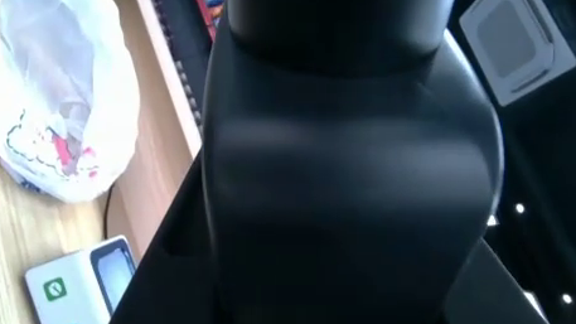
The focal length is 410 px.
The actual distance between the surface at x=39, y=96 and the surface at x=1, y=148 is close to 204 mm.
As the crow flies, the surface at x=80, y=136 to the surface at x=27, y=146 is 194 mm.
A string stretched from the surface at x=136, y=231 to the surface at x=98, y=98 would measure 275 mm.
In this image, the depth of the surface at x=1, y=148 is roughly 388 mm.
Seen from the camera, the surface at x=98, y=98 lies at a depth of 613 mm.
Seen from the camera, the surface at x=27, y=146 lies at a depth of 412 mm.
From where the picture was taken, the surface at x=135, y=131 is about 628 mm away.
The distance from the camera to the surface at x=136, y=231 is 770 mm.
